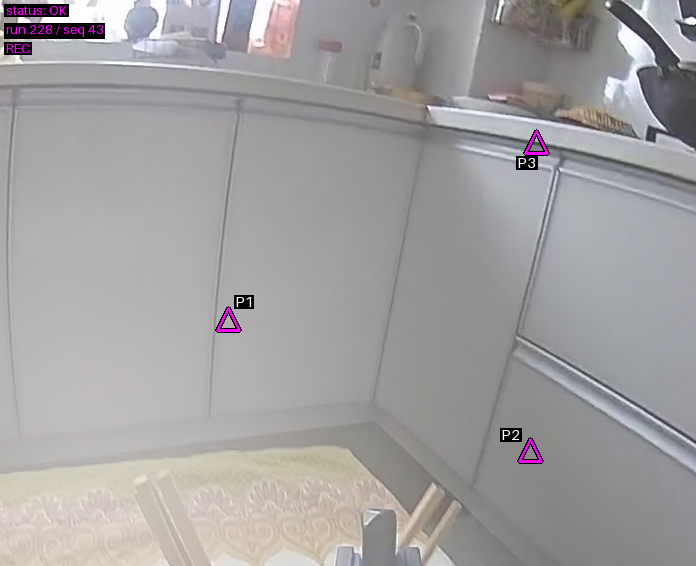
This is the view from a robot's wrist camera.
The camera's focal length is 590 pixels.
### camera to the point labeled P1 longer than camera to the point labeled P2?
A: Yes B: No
A

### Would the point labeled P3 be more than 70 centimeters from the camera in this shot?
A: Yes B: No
A

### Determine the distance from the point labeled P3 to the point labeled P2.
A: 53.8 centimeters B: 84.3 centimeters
A

